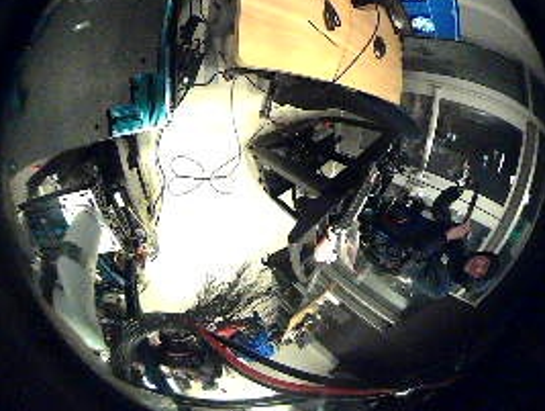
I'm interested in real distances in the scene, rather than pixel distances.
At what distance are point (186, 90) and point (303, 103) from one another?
26.75 inches

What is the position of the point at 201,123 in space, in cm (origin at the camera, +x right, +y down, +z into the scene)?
(-49.1, -51.5, 86.6)

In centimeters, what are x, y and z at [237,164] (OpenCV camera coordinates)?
(-28.5, -32.0, 119.6)

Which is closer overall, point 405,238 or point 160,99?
point 160,99

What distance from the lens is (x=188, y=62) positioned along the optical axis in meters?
0.54

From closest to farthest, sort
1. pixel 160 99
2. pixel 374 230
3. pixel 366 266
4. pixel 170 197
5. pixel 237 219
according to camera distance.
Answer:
pixel 160 99, pixel 374 230, pixel 170 197, pixel 237 219, pixel 366 266

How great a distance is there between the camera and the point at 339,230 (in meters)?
0.57

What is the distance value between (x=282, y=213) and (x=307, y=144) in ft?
3.15

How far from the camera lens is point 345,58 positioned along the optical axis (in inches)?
12.20

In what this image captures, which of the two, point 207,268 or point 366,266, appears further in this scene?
point 366,266

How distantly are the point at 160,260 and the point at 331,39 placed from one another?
1.91 metres

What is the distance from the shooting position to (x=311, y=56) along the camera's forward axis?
0.26 metres

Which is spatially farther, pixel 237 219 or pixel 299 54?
pixel 237 219

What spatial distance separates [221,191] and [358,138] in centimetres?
161.0

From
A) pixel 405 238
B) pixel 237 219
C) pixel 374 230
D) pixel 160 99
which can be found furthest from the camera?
pixel 237 219

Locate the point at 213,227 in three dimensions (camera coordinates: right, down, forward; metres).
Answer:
(-0.549, 0.228, 1.425)

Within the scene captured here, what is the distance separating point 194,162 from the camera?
99.3cm

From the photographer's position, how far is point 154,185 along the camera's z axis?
3.010ft

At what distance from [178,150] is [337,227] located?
3.374 feet

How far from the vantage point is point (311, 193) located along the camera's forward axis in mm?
642

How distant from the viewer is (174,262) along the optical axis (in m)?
1.39

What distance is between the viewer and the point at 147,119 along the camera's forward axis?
0.18 metres

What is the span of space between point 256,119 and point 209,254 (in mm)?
1399
